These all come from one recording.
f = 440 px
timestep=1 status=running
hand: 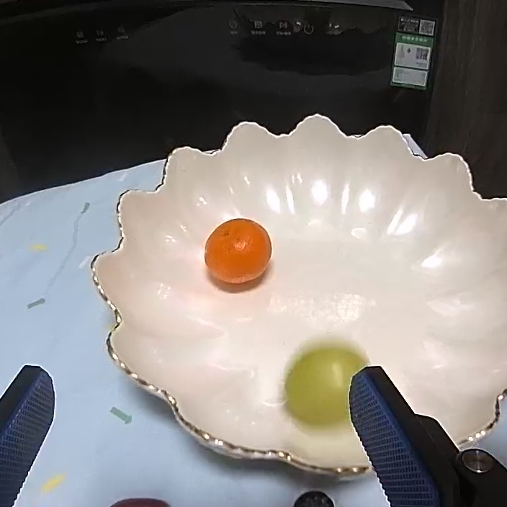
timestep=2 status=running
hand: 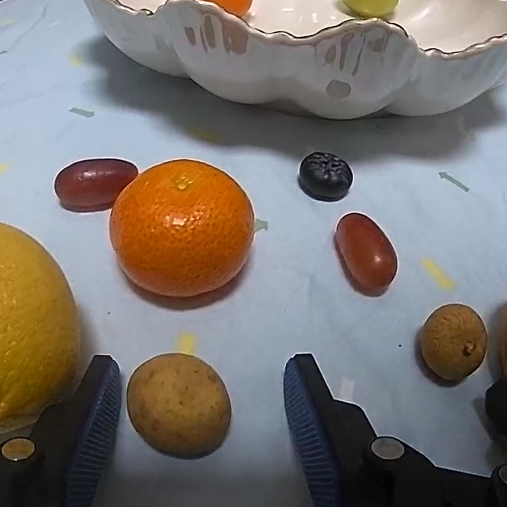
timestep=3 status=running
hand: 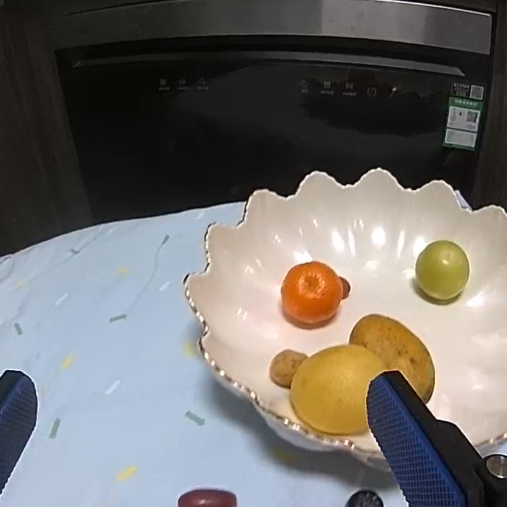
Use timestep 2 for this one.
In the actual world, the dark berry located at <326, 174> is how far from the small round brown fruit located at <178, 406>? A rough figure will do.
Around 4 inches.
